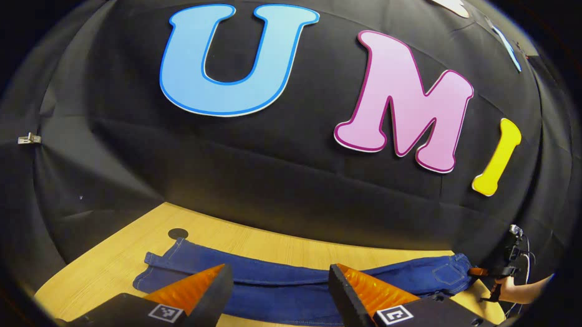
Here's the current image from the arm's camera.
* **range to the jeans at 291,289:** 33 cm
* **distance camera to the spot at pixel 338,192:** 45 cm
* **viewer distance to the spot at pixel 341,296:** 10 cm
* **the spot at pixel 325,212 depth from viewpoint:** 48 cm
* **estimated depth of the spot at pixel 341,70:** 34 cm
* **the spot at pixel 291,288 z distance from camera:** 34 cm
